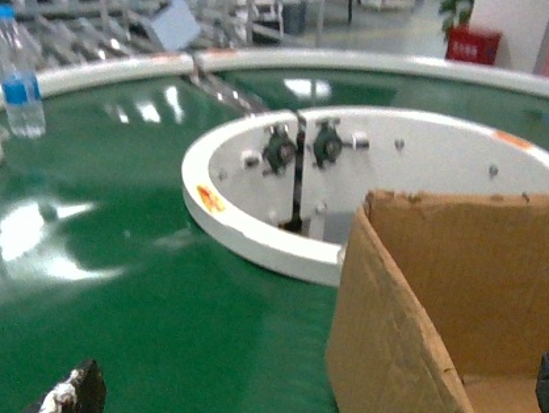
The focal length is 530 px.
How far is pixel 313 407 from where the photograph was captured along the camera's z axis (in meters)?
0.459

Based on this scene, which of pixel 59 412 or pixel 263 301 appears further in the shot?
pixel 263 301

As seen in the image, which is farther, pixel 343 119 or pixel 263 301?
pixel 343 119

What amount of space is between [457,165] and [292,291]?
59.3cm

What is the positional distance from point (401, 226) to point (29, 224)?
1.759 feet

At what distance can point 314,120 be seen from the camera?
1066mm

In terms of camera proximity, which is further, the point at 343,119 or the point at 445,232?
the point at 343,119

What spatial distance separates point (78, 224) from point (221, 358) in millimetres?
329

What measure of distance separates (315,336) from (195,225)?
0.267 meters

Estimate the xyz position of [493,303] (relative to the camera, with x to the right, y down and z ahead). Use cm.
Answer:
(18.4, 8.1, 43.7)

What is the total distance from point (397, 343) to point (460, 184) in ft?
2.723

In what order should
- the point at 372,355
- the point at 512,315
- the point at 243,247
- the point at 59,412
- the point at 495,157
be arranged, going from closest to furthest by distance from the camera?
the point at 59,412
the point at 372,355
the point at 512,315
the point at 243,247
the point at 495,157

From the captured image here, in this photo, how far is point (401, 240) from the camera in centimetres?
39.5

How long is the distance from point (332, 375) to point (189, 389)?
0.444 ft

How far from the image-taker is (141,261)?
2.147 feet

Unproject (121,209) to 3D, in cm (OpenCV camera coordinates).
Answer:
(-21.9, 0.6, 76.5)

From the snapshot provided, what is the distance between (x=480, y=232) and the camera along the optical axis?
1.321 ft

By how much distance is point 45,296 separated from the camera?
0.586 metres

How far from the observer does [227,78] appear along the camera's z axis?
1396 millimetres

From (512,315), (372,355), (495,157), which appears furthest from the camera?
(495,157)

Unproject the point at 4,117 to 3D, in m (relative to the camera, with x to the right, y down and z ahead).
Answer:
(-0.523, -0.171, 1.052)

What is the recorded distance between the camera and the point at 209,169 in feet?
2.724

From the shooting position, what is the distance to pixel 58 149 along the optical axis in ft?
3.108
